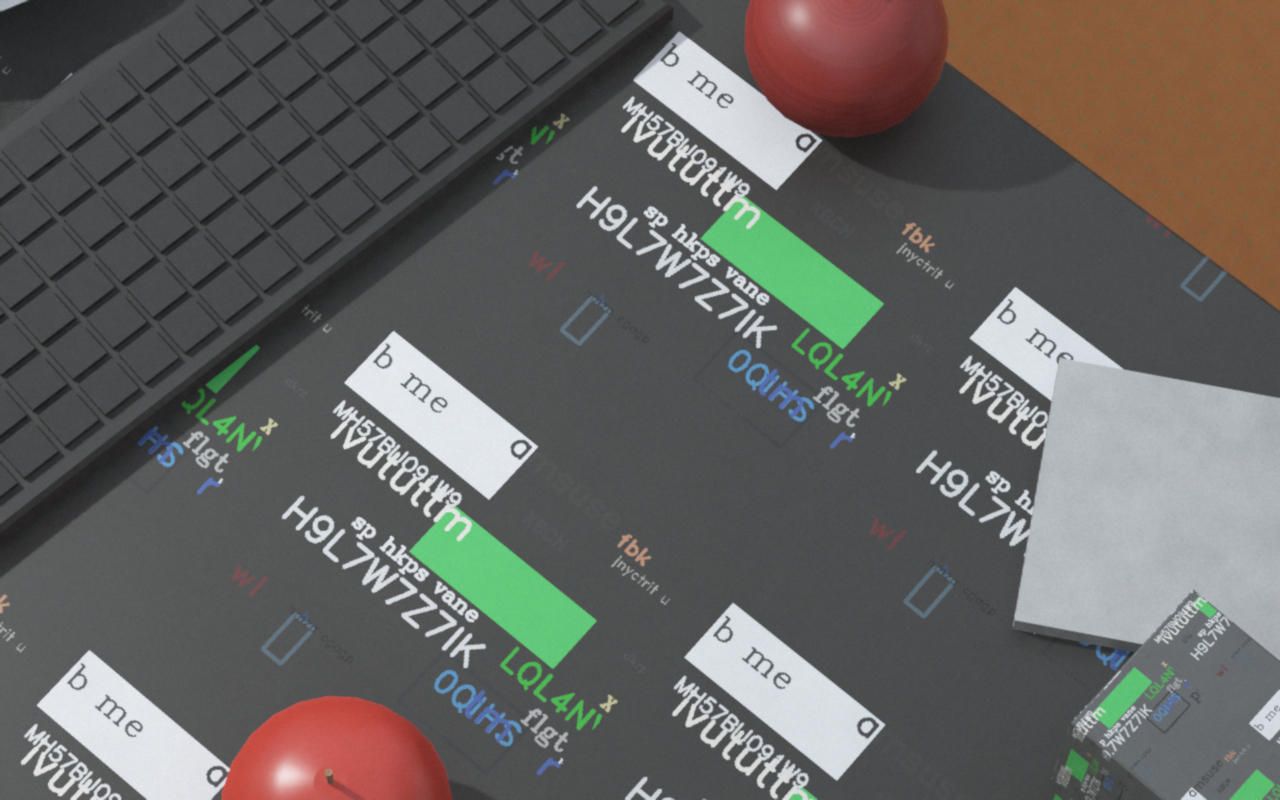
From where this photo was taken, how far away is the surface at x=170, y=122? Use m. around 1.57 m
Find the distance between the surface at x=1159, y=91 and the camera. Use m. around 2.64 m
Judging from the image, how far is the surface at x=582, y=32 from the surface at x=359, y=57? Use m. around 0.09 m
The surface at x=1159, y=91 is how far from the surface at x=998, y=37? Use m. around 0.11 m
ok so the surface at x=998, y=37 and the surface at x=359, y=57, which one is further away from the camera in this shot the surface at x=998, y=37
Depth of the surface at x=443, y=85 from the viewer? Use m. around 1.57 m
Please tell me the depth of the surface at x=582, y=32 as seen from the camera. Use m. around 1.58 m
